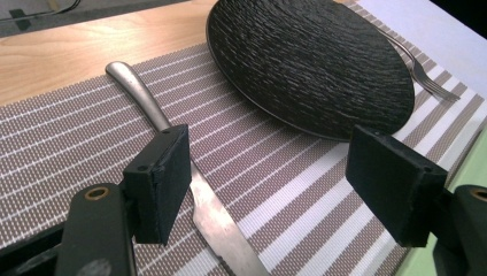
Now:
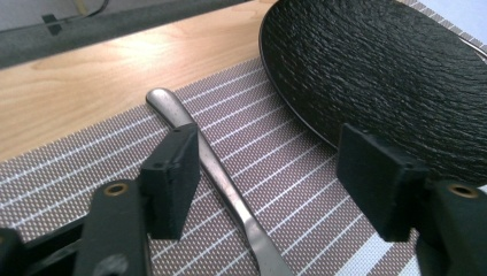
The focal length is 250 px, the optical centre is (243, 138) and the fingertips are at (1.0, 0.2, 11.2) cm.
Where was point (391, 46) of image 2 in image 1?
[325, 37]
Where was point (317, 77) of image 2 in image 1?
[257, 57]
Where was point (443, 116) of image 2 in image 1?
[361, 92]
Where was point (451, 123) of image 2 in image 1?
[366, 97]
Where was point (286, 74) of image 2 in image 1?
[228, 52]
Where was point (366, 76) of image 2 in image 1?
[301, 59]
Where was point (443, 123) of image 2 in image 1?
[360, 97]
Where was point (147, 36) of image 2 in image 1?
[111, 21]
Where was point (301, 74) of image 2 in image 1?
[242, 54]
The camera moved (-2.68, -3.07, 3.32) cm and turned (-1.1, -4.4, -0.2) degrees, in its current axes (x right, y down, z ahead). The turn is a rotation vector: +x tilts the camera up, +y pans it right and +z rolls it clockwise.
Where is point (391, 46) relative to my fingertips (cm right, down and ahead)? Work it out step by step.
Match in image 1: (325, 37)
Lens distortion: small
Corrected for the turn = (325, 37) rotated by (1.1, 4.4, 0.2) degrees = (348, 29)
Parallax in x = 348 - 391 = -43 px
Pixels from centre = 348 - 243 = 105 px
Depth = (focal length · move right - pixels from centre · move ahead) / parallax = (250 · (-2.68) - 105 · 3.32) / (-43) = (-670 - 348.6) / (-43) = -1018.6 / (-43) = 23.7 cm
Right of the camera = (x - centre x) · depth / focal length = (391 - 243) · 23.7 / 250 = 14.0 cm
Down from the camera = (y - centre y) · depth / focal length = (46 - 138) · 23.7 / 250 = -8.7 cm
Offset = (right, down, depth) - fingertips = (14.0, -8.7, 23.7) - (1.0, 0.2, 11.2) = (13.0, -8.9, 12.5) cm
Between the fingers? no
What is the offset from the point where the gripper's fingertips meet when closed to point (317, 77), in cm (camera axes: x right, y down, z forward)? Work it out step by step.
Match in image 1: (257, 57)
Lens distortion: small
Corrected for the turn = (257, 57) rotated by (1.1, 4.4, 0.2) degrees = (277, 51)
Parallax in x = 277 - 317 = -40 px
Pixels from centre = 277 - 243 = 34 px
Depth = (focal length · move right - pixels from centre · move ahead) / parallax = (250 · (-2.68) - 34 · 3.32) / (-40) = (-670 - 112.88) / (-40) = -782.88 / (-40) = 19.6 cm
Right of the camera = (x - centre x) · depth / focal length = (317 - 243) · 19.6 / 250 = 5.8 cm
Down from the camera = (y - centre y) · depth / focal length = (77 - 138) · 19.6 / 250 = -4.8 cm
Offset = (right, down, depth) - fingertips = (5.8, -4.8, 19.6) - (1.0, 0.2, 11.2) = (4.8, -5.0, 8.4) cm
Between the fingers? no
